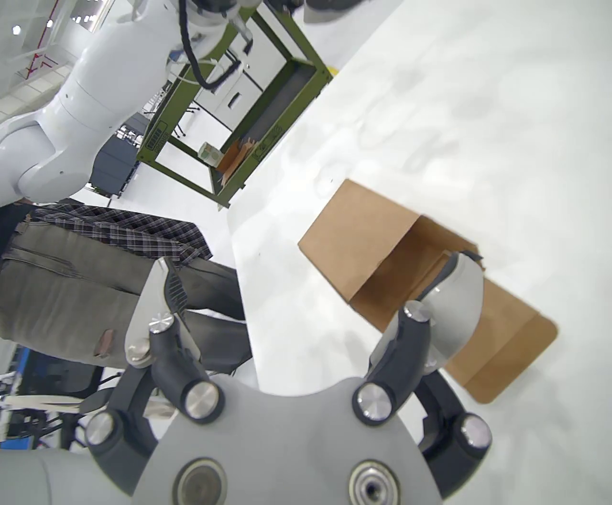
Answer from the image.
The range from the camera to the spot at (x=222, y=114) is 143.9 centimeters.
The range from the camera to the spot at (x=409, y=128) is 28.1 centimeters.
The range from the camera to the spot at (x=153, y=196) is 332.7 centimeters.
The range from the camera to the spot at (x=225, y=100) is 140.8 centimeters.
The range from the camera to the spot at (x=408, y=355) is 6.9 centimeters.
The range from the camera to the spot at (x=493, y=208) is 19.7 centimeters.
